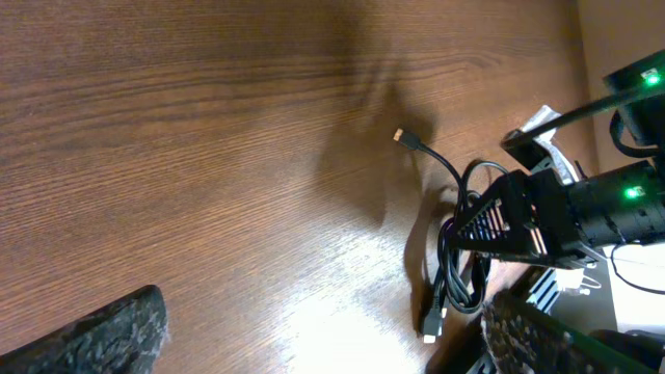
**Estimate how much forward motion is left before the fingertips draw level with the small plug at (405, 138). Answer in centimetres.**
Roughly 27 cm ahead of the tips.

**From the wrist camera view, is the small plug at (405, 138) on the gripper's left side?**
No.

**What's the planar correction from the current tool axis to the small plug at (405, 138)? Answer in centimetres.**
It's 8 cm to the right and 4 cm down in the gripper's frame.

